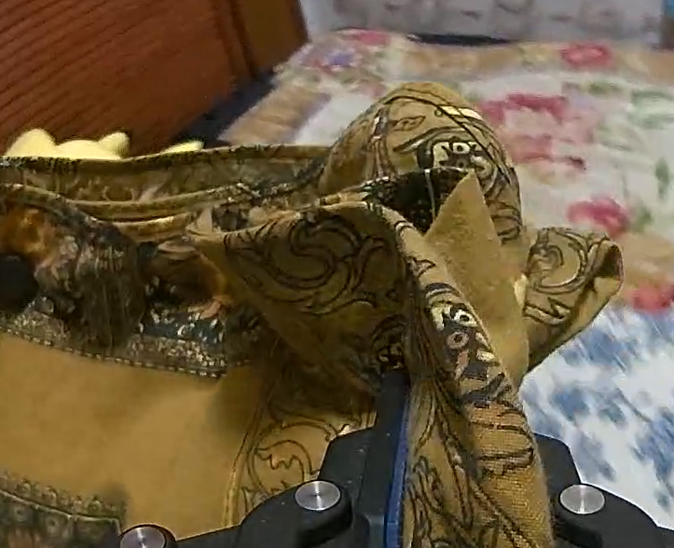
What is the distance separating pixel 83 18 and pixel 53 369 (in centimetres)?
99.0

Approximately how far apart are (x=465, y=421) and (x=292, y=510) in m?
0.03

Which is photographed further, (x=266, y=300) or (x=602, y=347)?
(x=602, y=347)

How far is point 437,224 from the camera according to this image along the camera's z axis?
11.2 cm

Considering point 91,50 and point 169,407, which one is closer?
point 169,407

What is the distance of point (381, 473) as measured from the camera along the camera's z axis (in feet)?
0.28

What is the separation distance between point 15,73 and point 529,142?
93.2cm

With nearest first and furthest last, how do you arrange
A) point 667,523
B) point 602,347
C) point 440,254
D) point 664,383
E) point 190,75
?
1. point 440,254
2. point 667,523
3. point 664,383
4. point 602,347
5. point 190,75

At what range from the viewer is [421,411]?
9.5 centimetres

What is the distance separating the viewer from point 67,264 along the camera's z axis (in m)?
0.21

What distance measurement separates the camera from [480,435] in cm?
7.8

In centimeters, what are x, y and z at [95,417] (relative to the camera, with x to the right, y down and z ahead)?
(-9.6, 5.6, 20.7)

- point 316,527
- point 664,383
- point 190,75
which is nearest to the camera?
point 316,527

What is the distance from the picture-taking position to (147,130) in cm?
116.6

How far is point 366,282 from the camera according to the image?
12.5 centimetres

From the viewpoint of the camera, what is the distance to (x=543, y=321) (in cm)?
12.8

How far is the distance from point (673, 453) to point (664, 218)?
59.0cm

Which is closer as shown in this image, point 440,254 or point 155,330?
point 440,254

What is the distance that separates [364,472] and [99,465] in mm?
146

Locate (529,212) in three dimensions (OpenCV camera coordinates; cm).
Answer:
(26.9, -8.6, 76.9)

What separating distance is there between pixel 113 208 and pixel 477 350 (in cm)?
16.5

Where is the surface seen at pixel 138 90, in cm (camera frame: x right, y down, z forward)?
(-43.2, -37.3, 112.4)

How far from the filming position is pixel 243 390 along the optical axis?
0.595ft
